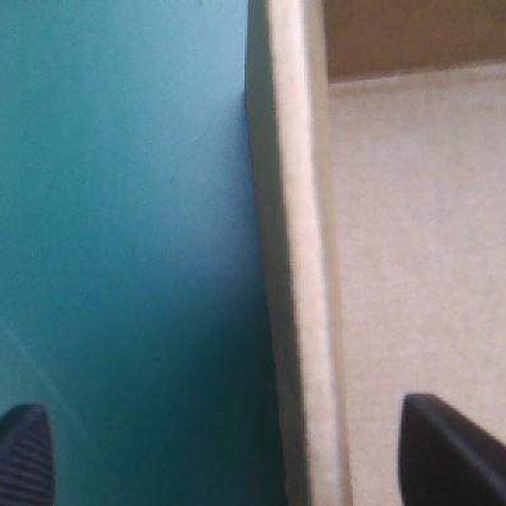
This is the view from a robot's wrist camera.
To land the fingertips on the teal-green cover @ (36, 234), translate the gripper 56 millimetres to the left, 16 millimetres up and 83 millimetres forward.
To land the fingertips on the box @ (443, 144), translate the gripper 64 millimetres to the right, 42 millimetres up and 86 millimetres forward.
